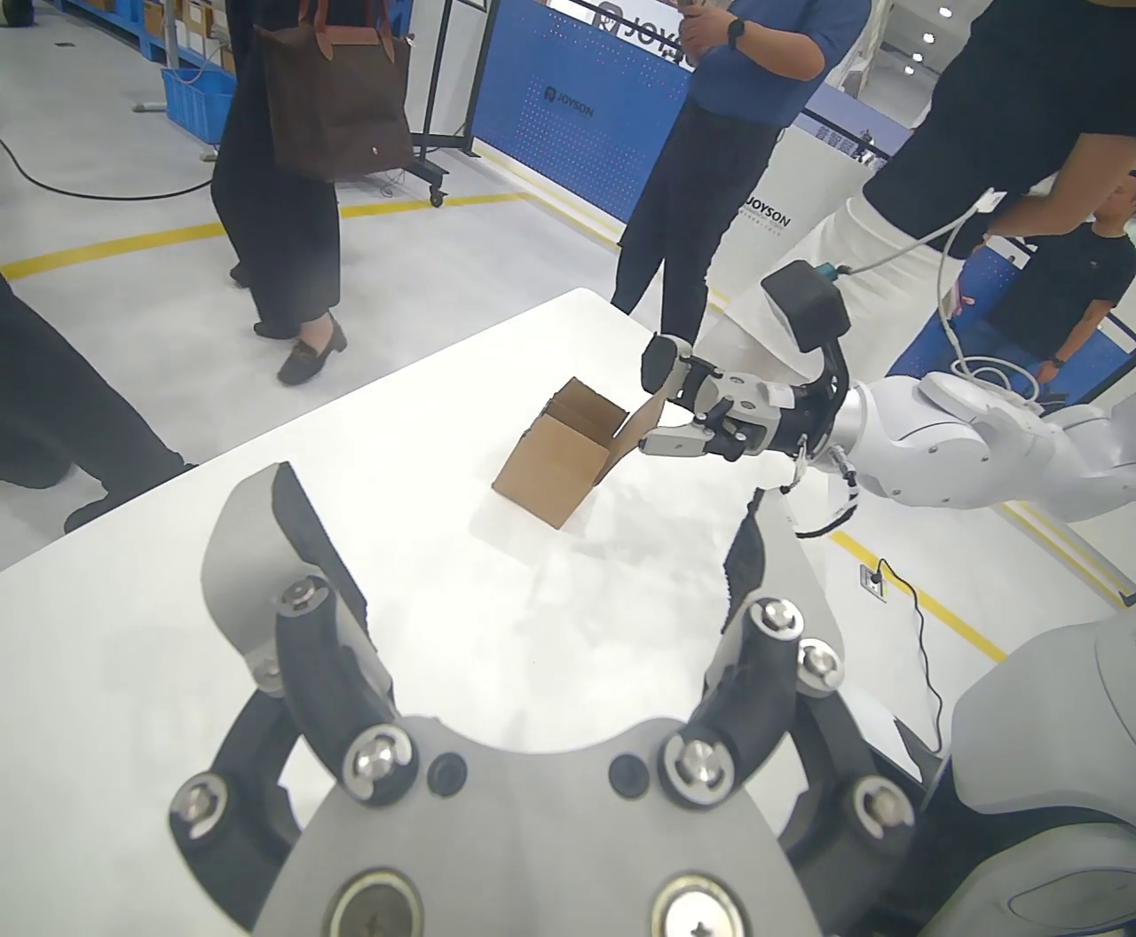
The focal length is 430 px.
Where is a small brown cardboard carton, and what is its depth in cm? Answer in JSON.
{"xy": [581, 444], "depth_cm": 37.0}
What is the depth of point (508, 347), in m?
0.624
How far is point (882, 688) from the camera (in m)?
1.291
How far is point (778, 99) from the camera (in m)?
0.990
